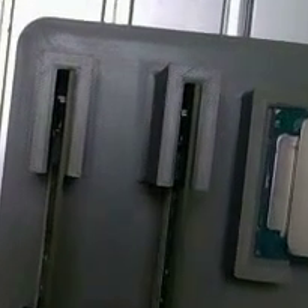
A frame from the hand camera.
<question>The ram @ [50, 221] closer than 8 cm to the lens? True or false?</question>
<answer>False</answer>
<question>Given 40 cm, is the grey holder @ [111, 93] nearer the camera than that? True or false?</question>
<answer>True</answer>
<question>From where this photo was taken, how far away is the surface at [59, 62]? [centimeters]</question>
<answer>16.6 cm</answer>
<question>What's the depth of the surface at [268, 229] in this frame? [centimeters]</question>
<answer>18.6 cm</answer>
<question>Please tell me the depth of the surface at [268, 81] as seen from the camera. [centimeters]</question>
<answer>19.7 cm</answer>
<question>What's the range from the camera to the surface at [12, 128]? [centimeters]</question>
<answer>18.5 cm</answer>
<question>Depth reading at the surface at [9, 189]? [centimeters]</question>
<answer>18.4 cm</answer>
